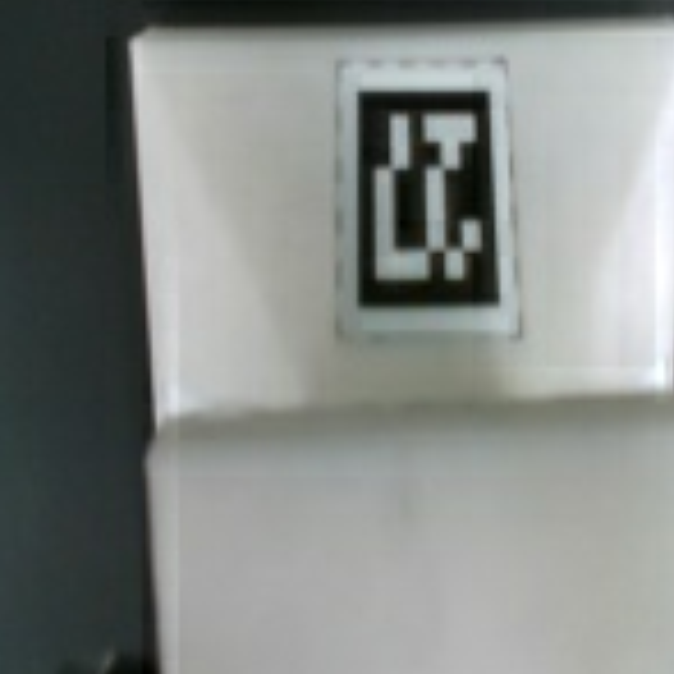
> If I'm looking through this camera, how far away is the point at column 48, row 387?
5.1 in
> If I'm looking through this camera, how far away is the point at column 534, row 11?
4.6 in
> If I'm looking through this camera, how far away is the point at column 93, row 93?
4.8 in
> If I'm looking through this camera, how far away is the point at column 89, row 424?
5.2 in
> If I'm looking through this camera, how far away is the point at column 130, row 488?
5.2 in
> If I'm looking through this camera, how far away is the point at column 126, row 16?
4.7 in
